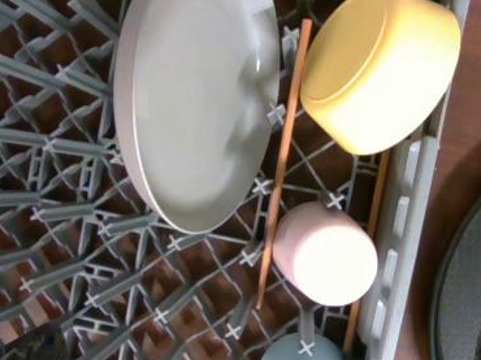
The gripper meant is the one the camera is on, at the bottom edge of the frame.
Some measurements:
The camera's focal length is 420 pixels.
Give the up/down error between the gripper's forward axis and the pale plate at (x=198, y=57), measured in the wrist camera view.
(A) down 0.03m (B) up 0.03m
B
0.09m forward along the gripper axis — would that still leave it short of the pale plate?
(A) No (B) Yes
B
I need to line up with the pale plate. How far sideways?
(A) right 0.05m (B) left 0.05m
B
